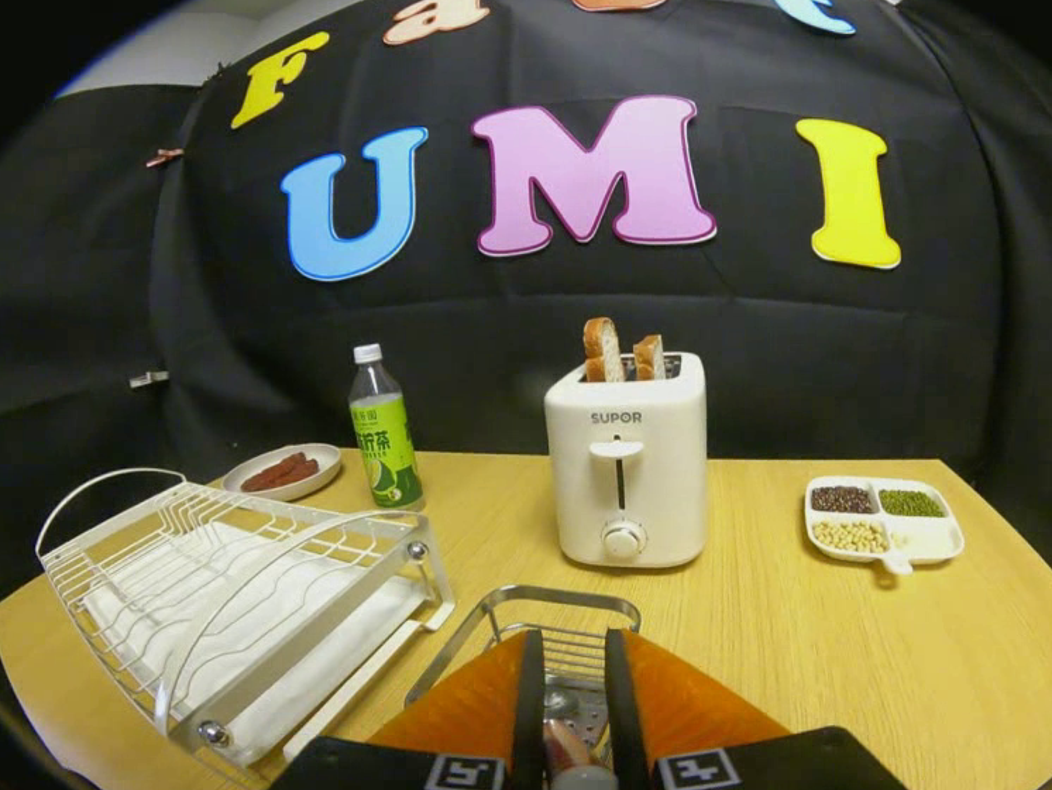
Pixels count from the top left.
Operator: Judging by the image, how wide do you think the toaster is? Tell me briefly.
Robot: Just about 11.4 cm.
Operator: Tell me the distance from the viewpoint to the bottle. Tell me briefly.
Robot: Estimated at 43.3 cm.
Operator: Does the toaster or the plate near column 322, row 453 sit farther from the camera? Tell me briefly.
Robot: The farther one is the plate.
